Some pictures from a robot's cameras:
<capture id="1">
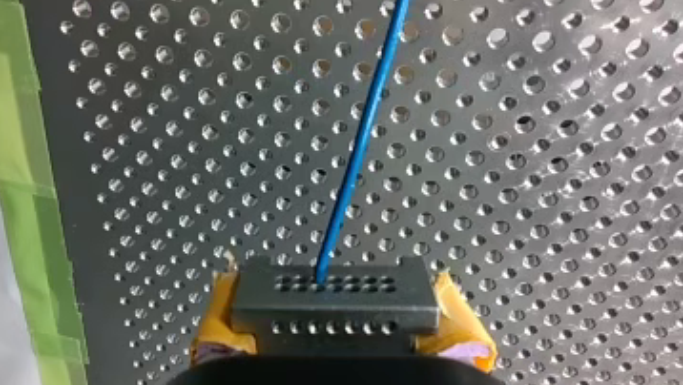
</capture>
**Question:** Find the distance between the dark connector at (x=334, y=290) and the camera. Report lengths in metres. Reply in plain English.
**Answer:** Around 0.118 m.

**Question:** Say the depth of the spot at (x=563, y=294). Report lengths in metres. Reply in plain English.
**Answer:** About 0.334 m from the camera.

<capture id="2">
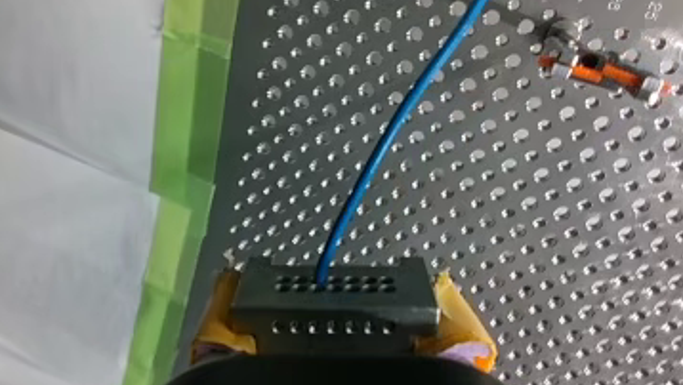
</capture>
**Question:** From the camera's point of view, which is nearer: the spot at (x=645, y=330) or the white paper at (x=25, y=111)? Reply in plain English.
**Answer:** Should be the spot at (x=645, y=330).

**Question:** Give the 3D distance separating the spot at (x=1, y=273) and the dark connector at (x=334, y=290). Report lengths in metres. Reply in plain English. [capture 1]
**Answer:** I'd say 0.357 m.

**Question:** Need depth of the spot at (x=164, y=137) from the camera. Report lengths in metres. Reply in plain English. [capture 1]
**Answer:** I'd estimate 0.314 m.

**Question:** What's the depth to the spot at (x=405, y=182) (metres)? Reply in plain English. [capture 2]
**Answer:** I'd say 0.384 m.

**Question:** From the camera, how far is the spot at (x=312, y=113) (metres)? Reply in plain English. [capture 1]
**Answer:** Somewhere near 0.296 m.

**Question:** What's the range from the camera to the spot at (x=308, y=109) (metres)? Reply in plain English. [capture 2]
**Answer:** It's about 0.384 m away.

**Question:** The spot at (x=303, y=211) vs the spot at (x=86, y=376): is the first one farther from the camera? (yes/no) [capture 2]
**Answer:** No.

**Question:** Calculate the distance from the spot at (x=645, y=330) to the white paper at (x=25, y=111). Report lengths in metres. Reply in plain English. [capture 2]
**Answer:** Just about 0.477 m.

